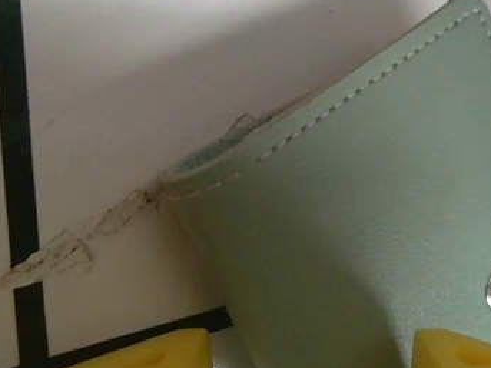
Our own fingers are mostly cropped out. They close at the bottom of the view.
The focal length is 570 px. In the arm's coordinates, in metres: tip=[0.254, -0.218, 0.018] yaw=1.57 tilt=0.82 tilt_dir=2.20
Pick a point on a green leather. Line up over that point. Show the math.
Green leather: pixel (355, 215)
Spot straight below the gripper: (312, 354)
Error right in the image ≈ 0.004 m
Error up in the image ≈ 0.023 m
Image right, in the arm's axes = (cos(yaw), sin(yaw)) = (cos(1.57), sin(1.57)) = (0.001, 1.000)
Image up, in the arm's axes = (-sin(yaw), cos(yaw)) = (-1.000, 0.001)
Move = error right * image right + error up * image up = 0.004 * (0.001, 1.000) + 0.023 * (-1.000, 0.001) = (-0.023, 0.004) m
Target = tip + move = (0.254, -0.218) + (-0.023, 0.004) = (0.231, -0.214) m
Distance to move = sqrt((-0.023)^2 + 0.004^2) = 0.023 m
Lined up before the move (within 0.02 m)? 0.023 >= 0.02, so no
